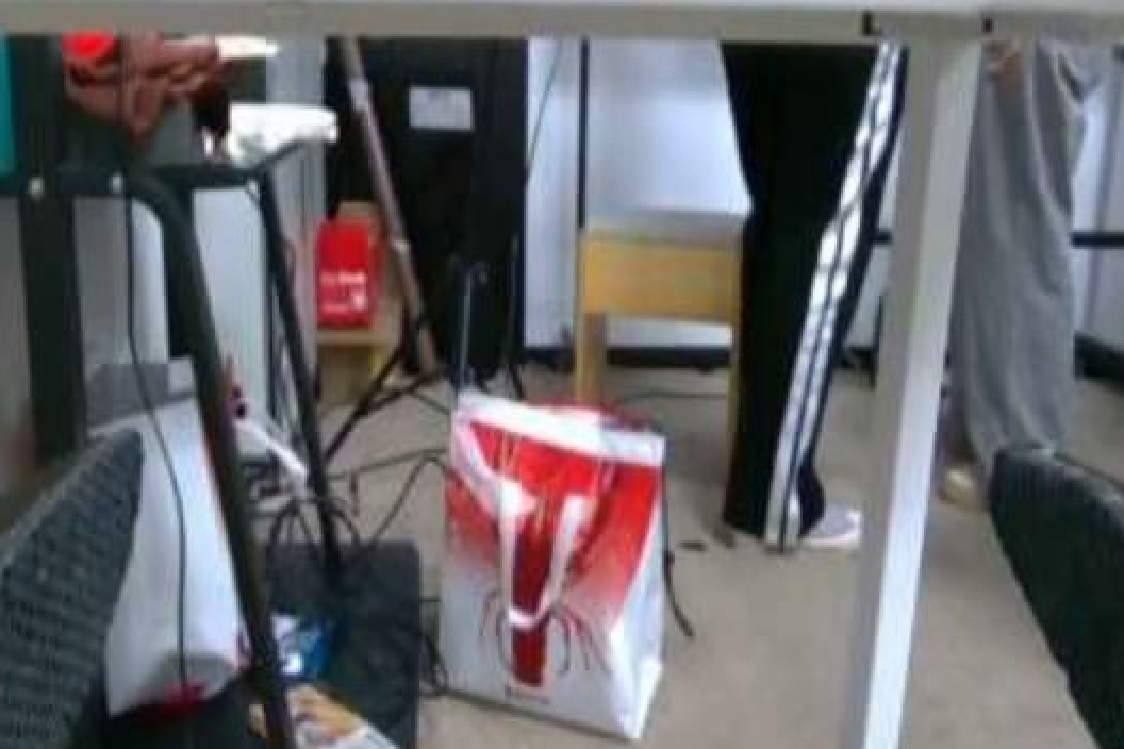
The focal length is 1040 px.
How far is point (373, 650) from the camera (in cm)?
135.9
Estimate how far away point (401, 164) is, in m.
2.819
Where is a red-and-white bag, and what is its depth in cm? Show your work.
Position in the image: (552, 550)
Edge pixels: (443, 560), (662, 570)
Span in pixels = sqrt((662 - 443)^2 + (570 - 560)^2) = 219 px
True span: about 29.2 cm
Distance = focal length * true span / span in pixels = 1040 * 29.2 / 219 = 138.7 cm
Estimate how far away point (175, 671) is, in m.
1.169
